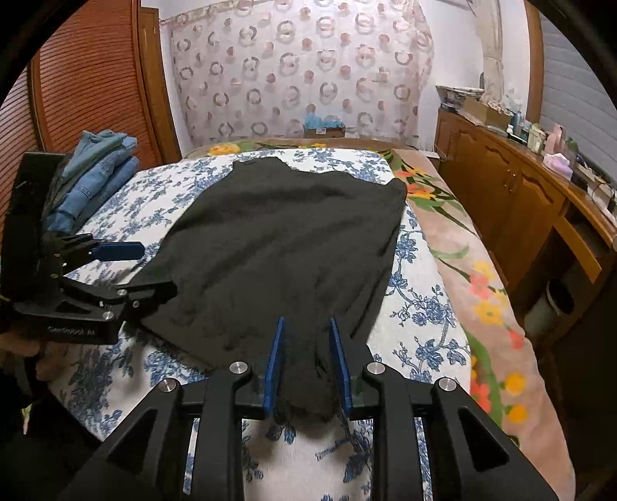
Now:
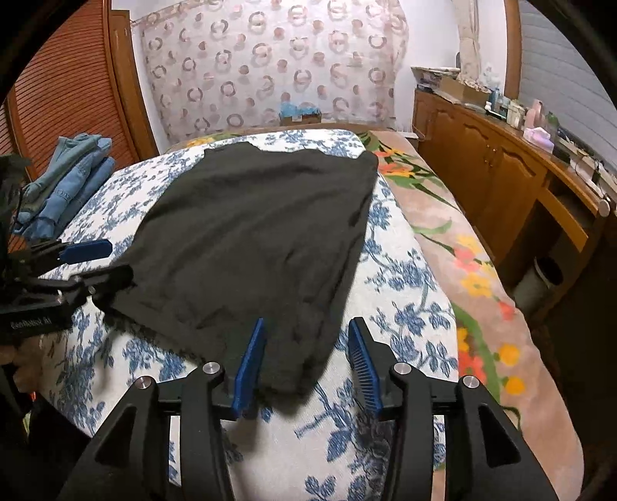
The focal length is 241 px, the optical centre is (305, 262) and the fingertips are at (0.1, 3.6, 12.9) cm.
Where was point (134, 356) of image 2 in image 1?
[156, 370]
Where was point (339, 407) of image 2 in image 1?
[358, 434]
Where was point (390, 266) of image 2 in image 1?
[414, 301]
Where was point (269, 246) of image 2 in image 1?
[298, 271]
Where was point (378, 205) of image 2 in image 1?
[406, 237]
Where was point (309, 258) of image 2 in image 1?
[337, 286]
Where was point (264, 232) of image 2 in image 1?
[293, 257]
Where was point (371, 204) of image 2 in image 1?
[398, 236]
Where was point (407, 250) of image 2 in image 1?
[431, 286]
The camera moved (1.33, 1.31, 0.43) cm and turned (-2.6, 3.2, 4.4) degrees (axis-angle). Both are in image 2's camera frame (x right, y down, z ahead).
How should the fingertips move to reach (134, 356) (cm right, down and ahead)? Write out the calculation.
Same point in image 1: (156, 370)
Lens distortion: too large to triangulate
Depth ~ 13.3 cm
Right of the camera ~ -12.5 cm
Down from the camera ~ 6.9 cm
From the fingertips = (right, down, depth) - fingertips = (-12.5, 6.9, 13.3) - (0.1, 3.6, 12.9) = (-12.6, 3.3, 0.4) cm
Would closing now pinch that exact spot? no
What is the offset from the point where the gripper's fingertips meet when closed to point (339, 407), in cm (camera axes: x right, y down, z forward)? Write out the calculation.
Same point in image 1: (358, 434)
Lens distortion: too large to triangulate
Depth ~ 11.3 cm
Right of the camera ~ 1.9 cm
Down from the camera ~ 7.9 cm
From the fingertips = (right, down, depth) - fingertips = (1.9, 7.9, 11.3) - (0.1, 3.6, 12.9) = (1.8, 4.3, -1.6) cm
Would closing now pinch that exact spot? no
